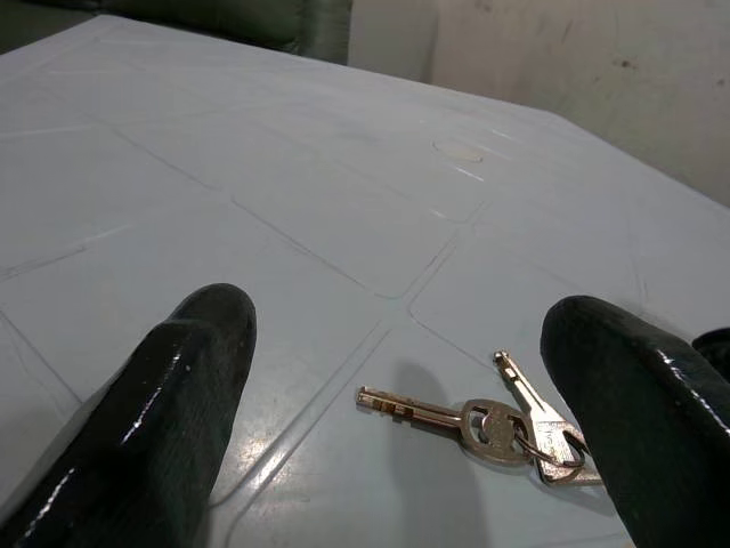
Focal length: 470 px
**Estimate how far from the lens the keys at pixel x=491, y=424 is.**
0.142m

